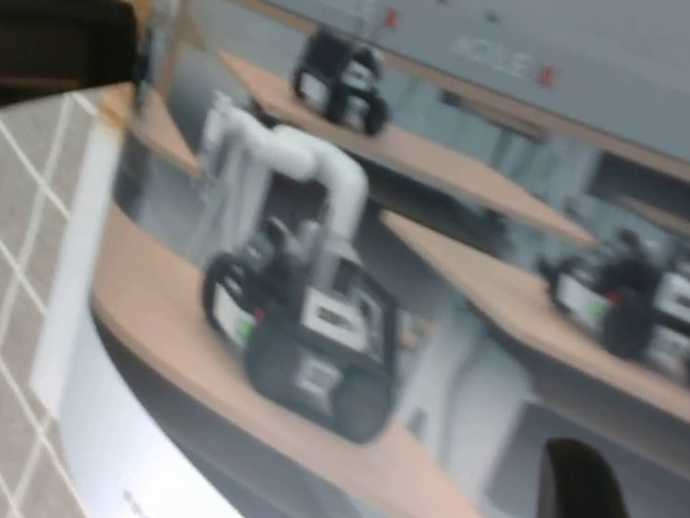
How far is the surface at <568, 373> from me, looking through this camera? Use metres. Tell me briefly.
0.156 m, roughly.
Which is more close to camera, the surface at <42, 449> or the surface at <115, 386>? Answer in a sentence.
That's the surface at <115, 386>.
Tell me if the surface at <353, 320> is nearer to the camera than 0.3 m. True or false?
True.
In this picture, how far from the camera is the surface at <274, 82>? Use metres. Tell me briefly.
Estimated at 0.205 m.
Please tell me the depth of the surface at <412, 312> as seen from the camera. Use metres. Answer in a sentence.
Its depth is about 0.179 m.
